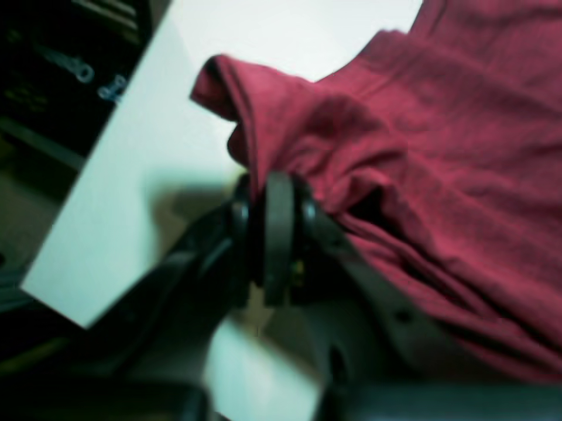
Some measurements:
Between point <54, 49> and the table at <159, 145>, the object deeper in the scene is point <54, 49>.
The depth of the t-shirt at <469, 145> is 17.9 centimeters.
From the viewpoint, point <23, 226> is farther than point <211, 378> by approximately 82.1 centimeters.
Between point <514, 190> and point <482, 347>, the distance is 8.0 centimeters.
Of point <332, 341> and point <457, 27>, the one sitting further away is point <457, 27>.
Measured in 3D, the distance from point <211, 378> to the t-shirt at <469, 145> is 19.2 centimeters.
